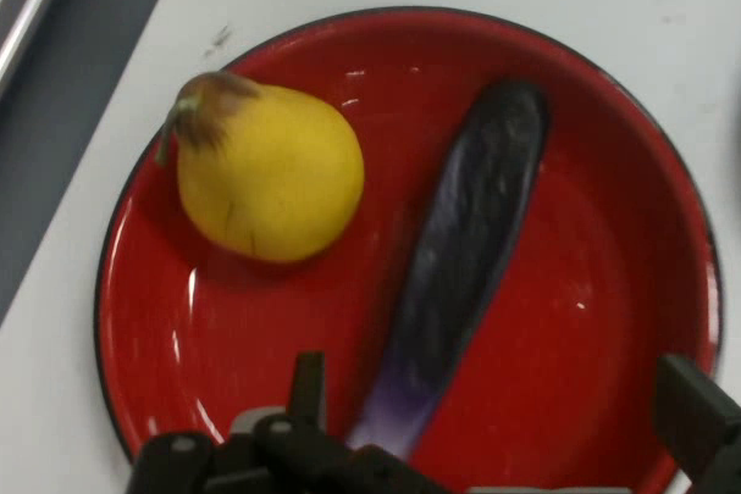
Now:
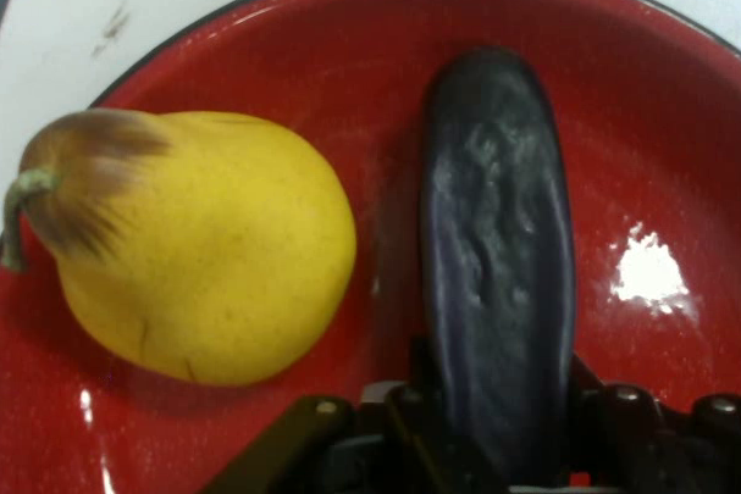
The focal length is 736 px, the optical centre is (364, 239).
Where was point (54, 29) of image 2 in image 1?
[179, 36]
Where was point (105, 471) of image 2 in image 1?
[184, 326]
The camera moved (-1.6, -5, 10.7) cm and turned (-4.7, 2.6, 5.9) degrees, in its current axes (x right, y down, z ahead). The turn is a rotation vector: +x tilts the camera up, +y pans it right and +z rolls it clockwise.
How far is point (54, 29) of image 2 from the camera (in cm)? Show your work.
Same point in image 1: (179, 36)
Lens distortion: small
Corrected for the turn = (179, 36) rotated by (4.7, -2.6, -5.9) degrees = (114, -11)
Disparity in x = 114 − 54 = 60 px
Pixels from centre = 114 − 364 = -250 px
Depth = (focal length × move right − pixels from centre × move ahead) / disparity = (736 × (-1.6) − (-250) × 10.7) / 60 = (-1177.6 − (-2675)) / 60 = 1497.4 / 60 = 25.0 cm
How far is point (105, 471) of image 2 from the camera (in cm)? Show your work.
Same point in image 1: (184, 326)
Lens distortion: small
Corrected for the turn = (184, 326) rotated by (4.7, -2.6, -5.9) degrees = (157, 286)
Disparity in y = 286 − 471 = -185 px
Pixels from centre = 286 − 239 = 47 px
Depth = (focal length × move down − pixels from centre × move ahead) / disparity = (736 × (-5) − 47 × 10.7) / (-185) = (-3680 − 502.9) / (-185) = -4182.9 / (-185) = 22.6 cm
